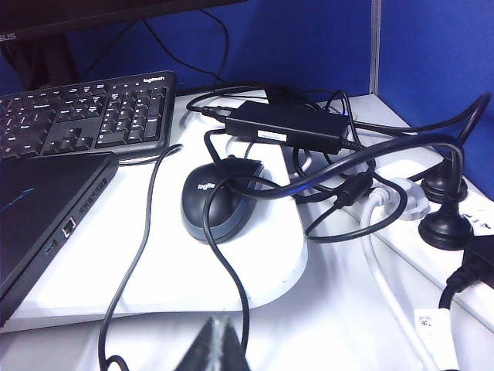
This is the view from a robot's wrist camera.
### Which direction and how far sideways to align the fingertips with the separate black keyboard at (120, 115)? Use m. Roughly is fine. Format: JSON Use signs: + is right.
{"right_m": -0.16}

### Would the gripper still be short of the separate black keyboard at (120, 115) after advancing 0.2 meters in the direction it points? Format: JSON
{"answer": true}

